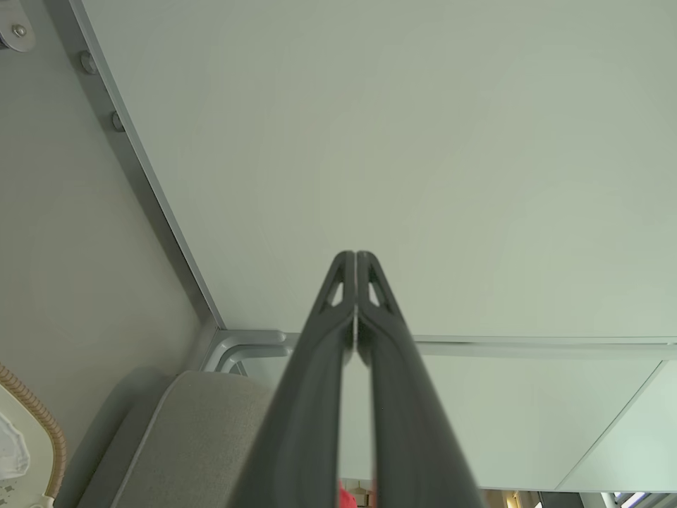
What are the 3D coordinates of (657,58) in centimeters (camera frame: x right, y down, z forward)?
(42.3, -25.9, 41.7)

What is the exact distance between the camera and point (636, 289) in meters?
0.660

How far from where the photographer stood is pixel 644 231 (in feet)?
1.894

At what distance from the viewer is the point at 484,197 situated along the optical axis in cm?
58.5

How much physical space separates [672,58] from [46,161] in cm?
89.7

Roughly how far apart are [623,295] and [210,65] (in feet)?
2.853

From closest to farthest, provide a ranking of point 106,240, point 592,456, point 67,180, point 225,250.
point 67,180 → point 106,240 → point 225,250 → point 592,456

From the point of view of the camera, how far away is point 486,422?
100.8 cm

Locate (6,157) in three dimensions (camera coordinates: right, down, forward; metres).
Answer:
(-0.450, -0.130, 0.451)

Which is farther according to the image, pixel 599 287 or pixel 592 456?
pixel 592 456

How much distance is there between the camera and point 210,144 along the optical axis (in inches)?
23.04

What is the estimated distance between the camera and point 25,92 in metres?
0.471

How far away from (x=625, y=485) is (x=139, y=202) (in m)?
1.704

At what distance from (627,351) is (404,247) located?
1.876 feet

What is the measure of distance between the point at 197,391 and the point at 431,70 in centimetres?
67.5

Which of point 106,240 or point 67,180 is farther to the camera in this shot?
point 106,240

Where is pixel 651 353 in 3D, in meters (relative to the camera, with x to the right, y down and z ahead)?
(0.697, 0.223, 0.732)

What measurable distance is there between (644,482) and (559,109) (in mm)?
1362

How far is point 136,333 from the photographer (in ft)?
2.294

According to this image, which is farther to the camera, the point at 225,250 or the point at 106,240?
the point at 225,250

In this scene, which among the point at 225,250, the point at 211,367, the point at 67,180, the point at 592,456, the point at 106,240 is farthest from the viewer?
the point at 592,456

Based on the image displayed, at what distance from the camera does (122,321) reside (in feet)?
2.173

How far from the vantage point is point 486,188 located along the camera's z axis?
573 mm
